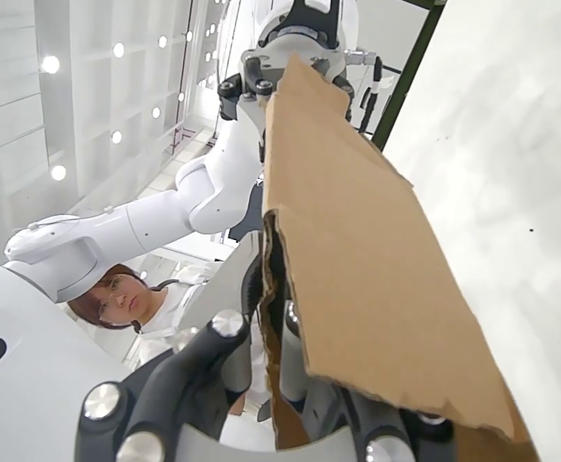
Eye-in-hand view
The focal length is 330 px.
How far is the point at (186, 355) from me, looking through this camera? I need it in inches. Digits only.

2.9

Seen from the camera, which is farther off, the point at (322, 23) or the point at (235, 84)?

point at (322, 23)

Tell me the distance from the camera to the point at (69, 115). I need it in inches. Digits only.

166.4

does the point at (548, 203) sit further than 5in away from the lens
(yes/no)

Yes.

what is distance between the point at (203, 133) and the point at (69, 115)
I need it in inches. Digits only.

103.4

i need the depth for the point at (203, 133)
I need it in inches. Digits only.

256.2

how far between the point at (235, 84) and the point at (548, 203)
I need it in inches. Digits only.

9.6

Depth of the point at (214, 417) from the viewer? I need it in inches. Digits only.

3.2

